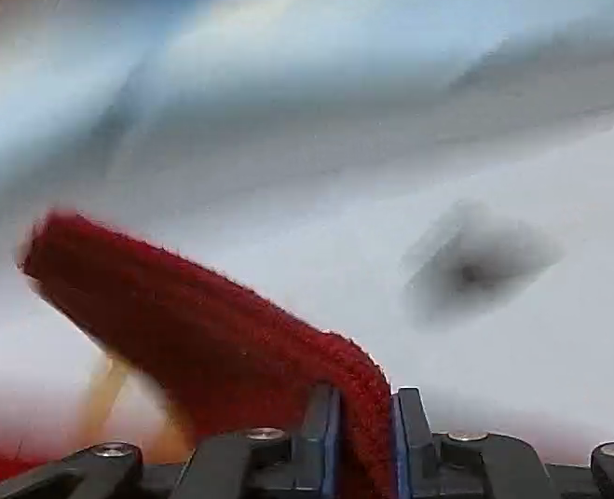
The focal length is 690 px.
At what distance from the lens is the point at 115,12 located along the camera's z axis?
0.720m

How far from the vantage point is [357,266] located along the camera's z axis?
1.158 ft

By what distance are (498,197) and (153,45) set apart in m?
0.334

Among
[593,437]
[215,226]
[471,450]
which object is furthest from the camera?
[215,226]

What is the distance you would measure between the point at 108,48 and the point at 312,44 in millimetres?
198

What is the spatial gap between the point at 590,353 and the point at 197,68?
0.344 m

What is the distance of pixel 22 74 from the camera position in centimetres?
59.1

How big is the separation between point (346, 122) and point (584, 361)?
10.29 inches

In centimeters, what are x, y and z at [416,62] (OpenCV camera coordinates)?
(8.3, -14.4, 51.9)

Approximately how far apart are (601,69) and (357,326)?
13.42 inches

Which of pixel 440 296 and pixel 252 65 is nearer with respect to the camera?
pixel 440 296

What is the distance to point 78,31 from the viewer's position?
671 millimetres

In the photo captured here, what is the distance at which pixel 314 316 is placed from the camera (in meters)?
0.327

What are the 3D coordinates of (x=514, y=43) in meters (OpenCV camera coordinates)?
(0.167, -0.168, 0.533)

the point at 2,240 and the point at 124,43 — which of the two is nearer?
the point at 2,240

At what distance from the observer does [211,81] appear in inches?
19.45

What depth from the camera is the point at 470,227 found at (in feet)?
1.202

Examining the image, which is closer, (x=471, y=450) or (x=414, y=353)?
(x=471, y=450)

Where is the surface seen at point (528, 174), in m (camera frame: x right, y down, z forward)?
(0.132, -0.044, 0.400)

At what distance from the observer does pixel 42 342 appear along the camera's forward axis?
335mm

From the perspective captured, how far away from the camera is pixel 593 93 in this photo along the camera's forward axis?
1.563 ft

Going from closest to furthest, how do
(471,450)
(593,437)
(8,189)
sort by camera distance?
1. (471,450)
2. (593,437)
3. (8,189)

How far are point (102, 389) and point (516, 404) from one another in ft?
0.594
